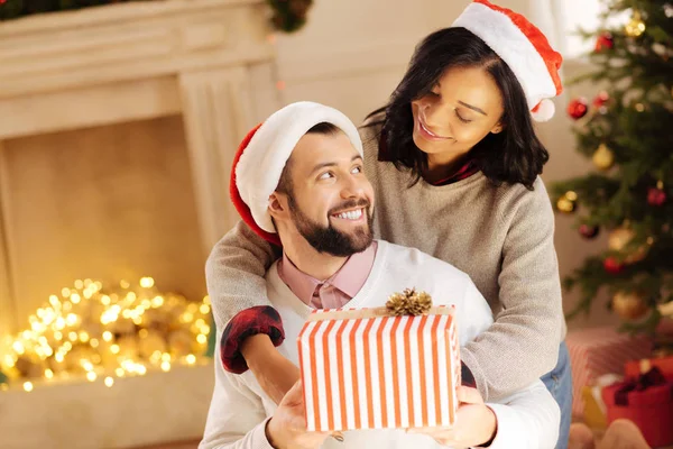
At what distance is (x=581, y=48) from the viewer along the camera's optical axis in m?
3.83

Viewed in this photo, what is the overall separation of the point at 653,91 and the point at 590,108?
342mm

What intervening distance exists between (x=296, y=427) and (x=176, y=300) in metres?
2.75

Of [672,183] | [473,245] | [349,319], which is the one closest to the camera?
[349,319]

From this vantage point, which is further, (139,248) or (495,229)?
(139,248)

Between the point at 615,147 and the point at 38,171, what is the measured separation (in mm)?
2284

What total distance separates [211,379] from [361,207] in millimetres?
2256

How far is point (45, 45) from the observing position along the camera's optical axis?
141 inches

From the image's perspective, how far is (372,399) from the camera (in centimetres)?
117

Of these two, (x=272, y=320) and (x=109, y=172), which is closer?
(x=272, y=320)

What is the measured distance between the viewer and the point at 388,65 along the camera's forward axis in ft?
11.9

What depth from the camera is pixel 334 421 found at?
3.86 feet

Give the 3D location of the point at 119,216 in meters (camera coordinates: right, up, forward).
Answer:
(-0.90, 0.03, 4.05)

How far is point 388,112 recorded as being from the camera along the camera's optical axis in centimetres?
176

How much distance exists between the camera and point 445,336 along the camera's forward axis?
114 centimetres

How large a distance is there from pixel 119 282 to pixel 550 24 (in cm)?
201

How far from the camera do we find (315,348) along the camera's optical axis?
1.16m

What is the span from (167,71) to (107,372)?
1.15 meters

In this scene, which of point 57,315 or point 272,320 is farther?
point 57,315

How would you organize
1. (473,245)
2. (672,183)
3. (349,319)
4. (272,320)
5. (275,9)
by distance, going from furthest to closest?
(275,9)
(672,183)
(473,245)
(272,320)
(349,319)

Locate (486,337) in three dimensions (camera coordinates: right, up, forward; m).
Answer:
(0.22, -0.17, 1.47)

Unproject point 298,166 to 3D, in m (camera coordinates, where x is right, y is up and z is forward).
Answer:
(-0.06, 0.09, 1.49)

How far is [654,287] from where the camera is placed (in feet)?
10.3
